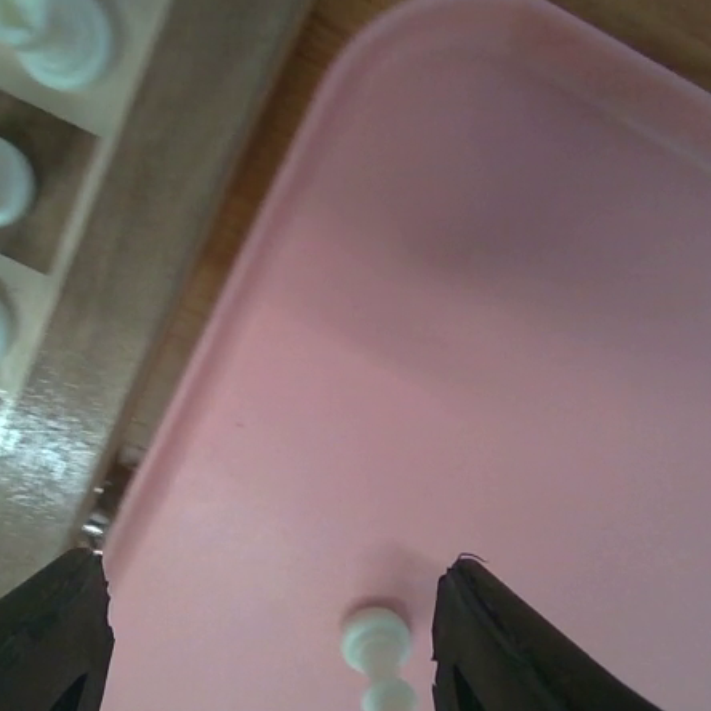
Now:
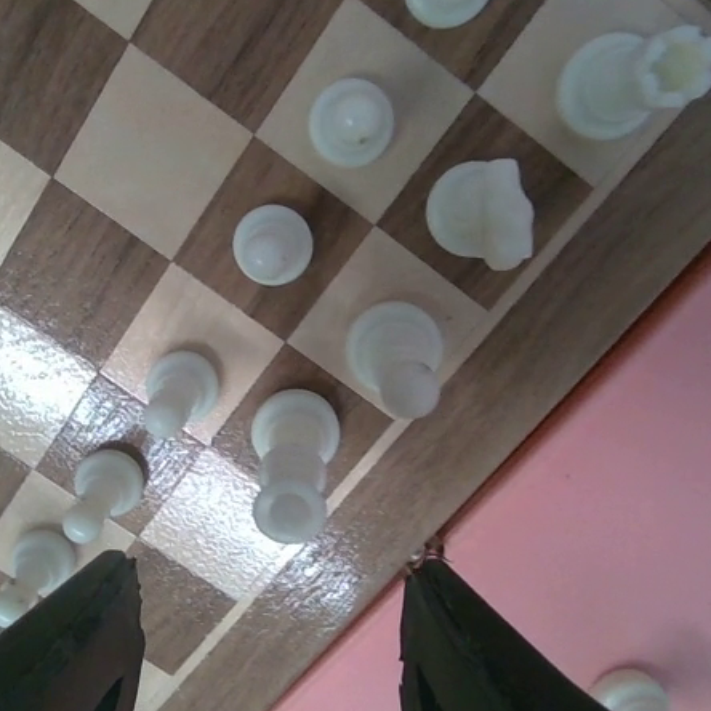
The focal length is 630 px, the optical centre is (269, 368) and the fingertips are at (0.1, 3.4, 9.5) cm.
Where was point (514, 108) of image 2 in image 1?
out of view
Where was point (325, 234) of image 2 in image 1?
out of view
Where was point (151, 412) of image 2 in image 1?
out of view
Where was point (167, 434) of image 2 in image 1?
out of view
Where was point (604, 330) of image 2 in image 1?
[163, 273]
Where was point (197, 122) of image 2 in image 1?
out of view
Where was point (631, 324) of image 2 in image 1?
[194, 264]
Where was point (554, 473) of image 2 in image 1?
[227, 424]
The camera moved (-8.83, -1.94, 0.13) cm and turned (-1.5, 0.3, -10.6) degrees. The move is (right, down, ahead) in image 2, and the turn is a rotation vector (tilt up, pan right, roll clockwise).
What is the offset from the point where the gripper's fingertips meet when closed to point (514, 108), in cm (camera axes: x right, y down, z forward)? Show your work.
In image 1: out of view, so can't triangulate
Estimated depth ≈ 11.8 cm
Right of the camera = (x - centre x) * depth / focal length = (514 - 269) * 11.8 / 630 = 4.6 cm
Down from the camera = (y - centre y) * depth / focal length = (108 - 368) * 11.8 / 630 = -4.9 cm
Offset = (right, down, depth) - fingertips = (4.6, -4.9, 11.8) - (0.1, 3.4, 9.5) = (4.5, -8.3, 2.3) cm
Between the fingers? no
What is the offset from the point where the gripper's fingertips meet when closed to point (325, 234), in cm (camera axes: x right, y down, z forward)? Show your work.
In image 1: out of view, so can't triangulate
Estimated depth ≈ 12.8 cm
Right of the camera = (x - centre x) * depth / focal length = (325 - 269) * 12.8 / 630 = 1.1 cm
Down from the camera = (y - centre y) * depth / focal length = (234 - 368) * 12.8 / 630 = -2.7 cm
Offset = (right, down, depth) - fingertips = (1.1, -2.7, 12.8) - (0.1, 3.4, 9.5) = (1.0, -6.1, 3.3) cm
Between the fingers? no
